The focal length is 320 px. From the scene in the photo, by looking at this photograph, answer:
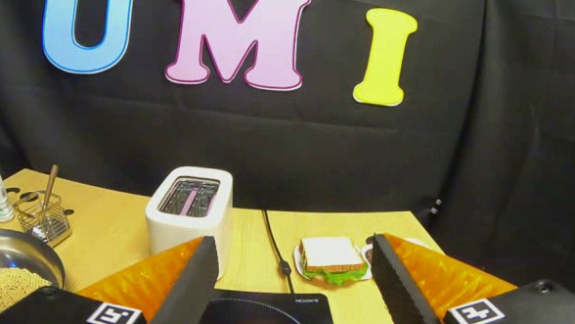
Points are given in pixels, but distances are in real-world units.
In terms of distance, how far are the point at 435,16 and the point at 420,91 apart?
28.0 cm

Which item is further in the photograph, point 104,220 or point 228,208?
point 104,220

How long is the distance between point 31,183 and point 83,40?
506mm

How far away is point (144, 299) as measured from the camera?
0.312ft

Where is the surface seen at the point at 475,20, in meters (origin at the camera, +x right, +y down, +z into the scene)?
(0.645, -0.507, 0.827)

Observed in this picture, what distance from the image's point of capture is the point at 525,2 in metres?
0.685

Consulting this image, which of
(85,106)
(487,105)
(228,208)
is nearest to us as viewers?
(228,208)

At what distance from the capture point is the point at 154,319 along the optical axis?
0.083 metres

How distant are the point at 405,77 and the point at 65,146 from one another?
1.061 metres

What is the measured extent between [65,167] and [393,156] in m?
1.036

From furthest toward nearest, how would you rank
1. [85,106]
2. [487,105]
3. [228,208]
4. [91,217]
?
[487,105], [85,106], [91,217], [228,208]

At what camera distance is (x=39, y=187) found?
0.712 m

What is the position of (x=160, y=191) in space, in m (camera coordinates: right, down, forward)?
(-0.225, 0.068, 0.537)

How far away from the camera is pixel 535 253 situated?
27.51 inches

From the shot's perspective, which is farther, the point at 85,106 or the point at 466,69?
the point at 466,69

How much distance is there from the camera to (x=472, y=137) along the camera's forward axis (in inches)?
37.06

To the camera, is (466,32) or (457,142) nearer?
(466,32)

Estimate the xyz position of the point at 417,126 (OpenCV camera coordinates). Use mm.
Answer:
(410, -113, 940)

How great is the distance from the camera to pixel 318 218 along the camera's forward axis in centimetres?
79.2

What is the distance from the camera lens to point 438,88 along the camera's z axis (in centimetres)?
90.0

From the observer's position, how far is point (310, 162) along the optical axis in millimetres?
937

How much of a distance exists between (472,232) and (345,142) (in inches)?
22.66

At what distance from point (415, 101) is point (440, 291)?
916mm
